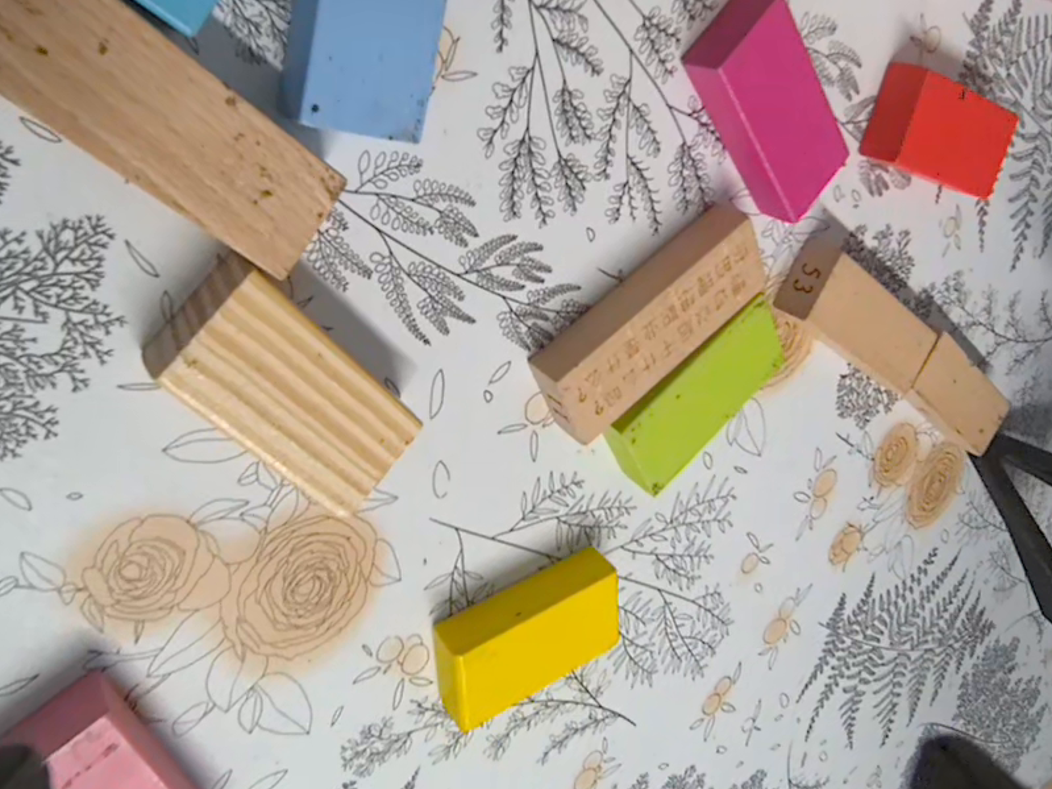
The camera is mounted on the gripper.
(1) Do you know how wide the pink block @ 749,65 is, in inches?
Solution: Probably around 1.3 inches.
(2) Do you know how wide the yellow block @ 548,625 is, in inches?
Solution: Probably around 1.2 inches.
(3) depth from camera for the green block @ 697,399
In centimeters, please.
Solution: Somewhere near 26.3 centimeters.
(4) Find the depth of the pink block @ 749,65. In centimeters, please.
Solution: The camera is 23.5 centimeters from the pink block @ 749,65.
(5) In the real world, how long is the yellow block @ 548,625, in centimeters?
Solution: Probably 5.9 centimeters.
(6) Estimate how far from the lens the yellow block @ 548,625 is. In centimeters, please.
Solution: 26.0 centimeters from the camera.
